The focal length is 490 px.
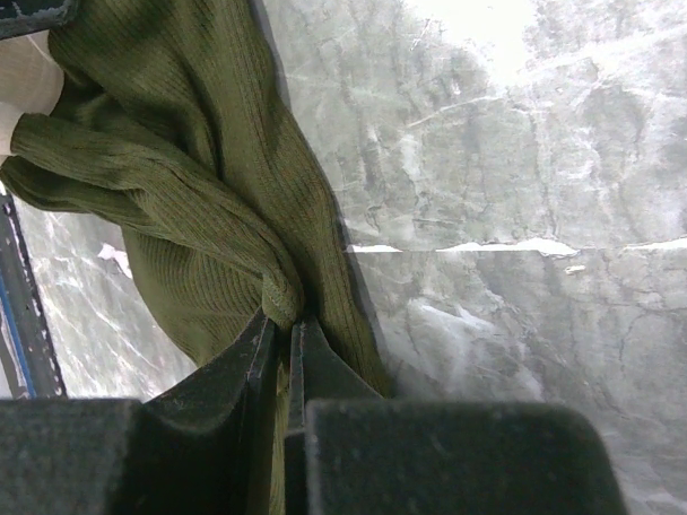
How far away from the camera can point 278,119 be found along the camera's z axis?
13.5cm

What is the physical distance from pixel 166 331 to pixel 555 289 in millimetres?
136

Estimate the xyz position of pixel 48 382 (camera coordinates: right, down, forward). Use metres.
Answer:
(-0.215, 0.091, 0.338)

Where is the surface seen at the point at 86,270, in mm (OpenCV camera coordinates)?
(-137, 7, 250)

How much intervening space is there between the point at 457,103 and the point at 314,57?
4.2 cm

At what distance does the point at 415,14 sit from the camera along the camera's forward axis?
0.109 m

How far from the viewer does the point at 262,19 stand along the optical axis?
13.5 cm

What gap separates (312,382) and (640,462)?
0.236 feet

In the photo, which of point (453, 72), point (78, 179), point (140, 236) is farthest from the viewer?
point (140, 236)

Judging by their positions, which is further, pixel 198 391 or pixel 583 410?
pixel 583 410

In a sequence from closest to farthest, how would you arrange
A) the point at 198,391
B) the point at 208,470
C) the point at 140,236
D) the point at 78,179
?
the point at 208,470 < the point at 198,391 < the point at 78,179 < the point at 140,236

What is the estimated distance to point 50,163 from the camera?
130 millimetres

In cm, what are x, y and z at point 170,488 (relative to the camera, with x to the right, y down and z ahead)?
(-1.5, 2.0, 4.0)

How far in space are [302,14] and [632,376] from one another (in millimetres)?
114

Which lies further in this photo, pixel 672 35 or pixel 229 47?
pixel 229 47

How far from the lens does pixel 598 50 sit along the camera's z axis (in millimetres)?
91

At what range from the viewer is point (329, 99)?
129mm

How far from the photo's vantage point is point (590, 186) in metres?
0.098

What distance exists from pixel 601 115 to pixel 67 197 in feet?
0.457

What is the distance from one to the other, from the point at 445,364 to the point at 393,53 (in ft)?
0.253

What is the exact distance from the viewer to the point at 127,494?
1.24 inches

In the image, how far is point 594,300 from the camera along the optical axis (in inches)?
4.04

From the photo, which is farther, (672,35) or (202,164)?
(202,164)
